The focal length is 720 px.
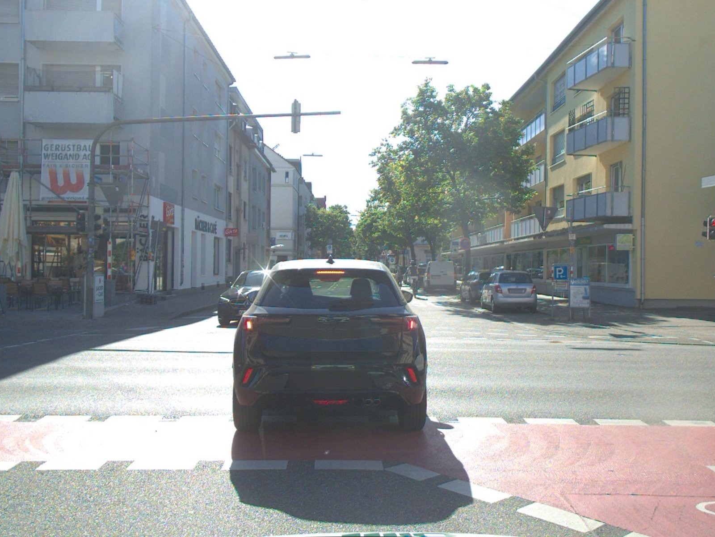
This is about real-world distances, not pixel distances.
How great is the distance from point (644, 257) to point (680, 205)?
2.41 m

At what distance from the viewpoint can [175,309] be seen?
82.3 feet

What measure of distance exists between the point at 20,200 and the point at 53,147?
2720 millimetres

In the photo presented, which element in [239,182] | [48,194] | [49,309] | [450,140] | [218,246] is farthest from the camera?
[239,182]

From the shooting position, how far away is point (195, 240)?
35692 millimetres

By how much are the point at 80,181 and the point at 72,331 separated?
936cm

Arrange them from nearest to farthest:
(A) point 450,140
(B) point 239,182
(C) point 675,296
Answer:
(C) point 675,296
(A) point 450,140
(B) point 239,182

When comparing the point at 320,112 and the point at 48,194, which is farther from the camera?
the point at 48,194

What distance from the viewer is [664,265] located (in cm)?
2765

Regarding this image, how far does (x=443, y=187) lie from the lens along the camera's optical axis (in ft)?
135

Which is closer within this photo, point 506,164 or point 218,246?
point 506,164

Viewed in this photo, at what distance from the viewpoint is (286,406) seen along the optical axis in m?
6.30

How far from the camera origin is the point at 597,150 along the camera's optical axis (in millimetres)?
30597

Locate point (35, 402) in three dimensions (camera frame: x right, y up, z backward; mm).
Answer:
(-3539, -1406, -7948)

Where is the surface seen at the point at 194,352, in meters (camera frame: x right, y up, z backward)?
(-2.74, -1.34, -12.13)

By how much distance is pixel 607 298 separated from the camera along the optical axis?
30.9m

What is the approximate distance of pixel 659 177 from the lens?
1088 inches

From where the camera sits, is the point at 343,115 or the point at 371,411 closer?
the point at 371,411

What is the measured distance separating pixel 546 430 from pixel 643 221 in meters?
22.9

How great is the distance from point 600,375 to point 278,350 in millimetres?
5573

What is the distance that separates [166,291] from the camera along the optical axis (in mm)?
30518

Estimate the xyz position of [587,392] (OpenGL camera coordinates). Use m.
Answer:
(2.78, -1.42, -8.71)

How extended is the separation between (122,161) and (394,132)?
14714 mm
